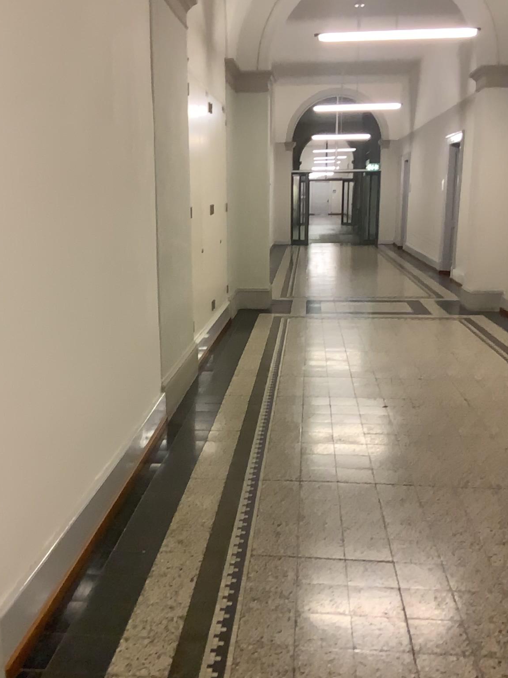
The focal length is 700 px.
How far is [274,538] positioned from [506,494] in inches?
50.4

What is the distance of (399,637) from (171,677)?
79 centimetres

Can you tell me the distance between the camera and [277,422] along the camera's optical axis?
4.70 meters

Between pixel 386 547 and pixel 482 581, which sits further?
pixel 386 547

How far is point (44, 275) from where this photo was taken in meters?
2.60

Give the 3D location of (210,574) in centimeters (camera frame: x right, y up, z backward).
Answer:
(-18, -95, -286)

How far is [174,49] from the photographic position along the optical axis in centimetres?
472

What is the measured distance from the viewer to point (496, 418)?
4801 millimetres

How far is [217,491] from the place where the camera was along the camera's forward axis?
365 cm

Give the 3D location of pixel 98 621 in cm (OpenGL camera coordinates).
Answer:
(-56, -101, -253)

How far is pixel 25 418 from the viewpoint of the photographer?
7.92 feet

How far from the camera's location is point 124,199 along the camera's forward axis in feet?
12.3

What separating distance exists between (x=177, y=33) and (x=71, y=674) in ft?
13.4

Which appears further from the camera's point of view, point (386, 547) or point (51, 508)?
point (386, 547)

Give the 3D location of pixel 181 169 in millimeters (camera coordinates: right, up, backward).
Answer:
(-501, 1162, -4797)

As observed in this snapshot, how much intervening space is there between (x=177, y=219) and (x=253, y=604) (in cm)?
290

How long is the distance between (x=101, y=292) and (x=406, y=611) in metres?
1.94

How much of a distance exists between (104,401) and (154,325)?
1043 millimetres

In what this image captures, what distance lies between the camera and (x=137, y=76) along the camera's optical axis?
12.4ft

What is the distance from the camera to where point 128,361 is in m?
3.93
